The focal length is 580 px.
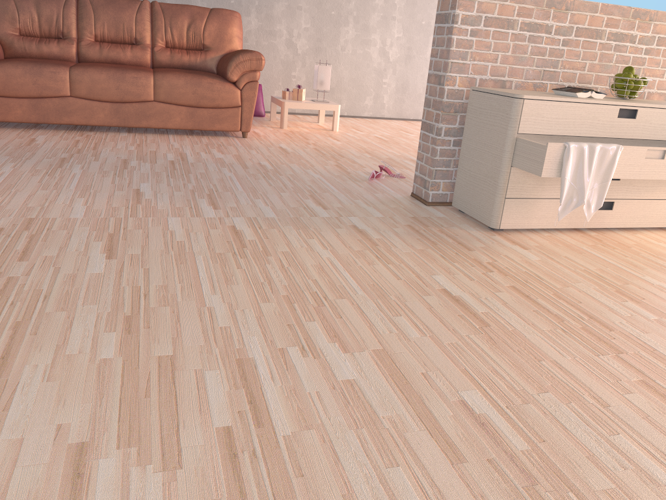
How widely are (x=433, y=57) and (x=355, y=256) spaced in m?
1.30

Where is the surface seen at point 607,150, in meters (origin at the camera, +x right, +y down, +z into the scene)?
(1.13, -0.41, 2.38)

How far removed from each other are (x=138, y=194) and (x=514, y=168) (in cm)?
173

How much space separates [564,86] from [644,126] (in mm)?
491

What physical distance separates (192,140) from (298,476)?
3.55m

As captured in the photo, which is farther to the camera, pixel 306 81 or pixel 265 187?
pixel 306 81

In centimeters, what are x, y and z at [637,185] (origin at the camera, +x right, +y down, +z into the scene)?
(146, -31, 277)

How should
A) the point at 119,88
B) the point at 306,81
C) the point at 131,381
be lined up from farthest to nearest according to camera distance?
the point at 306,81, the point at 119,88, the point at 131,381

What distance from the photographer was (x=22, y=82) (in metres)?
3.92

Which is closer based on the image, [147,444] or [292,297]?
[147,444]

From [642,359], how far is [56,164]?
116 inches

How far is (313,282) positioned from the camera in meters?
1.90

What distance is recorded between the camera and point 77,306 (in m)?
1.59

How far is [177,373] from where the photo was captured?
132 cm

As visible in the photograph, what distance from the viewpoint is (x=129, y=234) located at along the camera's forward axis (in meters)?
2.19

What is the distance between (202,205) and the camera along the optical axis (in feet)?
8.68

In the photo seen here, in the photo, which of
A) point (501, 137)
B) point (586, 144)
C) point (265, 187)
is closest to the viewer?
point (586, 144)

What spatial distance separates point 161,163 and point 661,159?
8.51 ft

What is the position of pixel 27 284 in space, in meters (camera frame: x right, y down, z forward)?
(-0.90, 0.10, 1.70)

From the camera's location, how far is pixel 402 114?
6683 mm

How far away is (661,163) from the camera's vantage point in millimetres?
2503

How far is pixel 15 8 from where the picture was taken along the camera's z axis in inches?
173

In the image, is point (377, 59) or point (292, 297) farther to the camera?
point (377, 59)
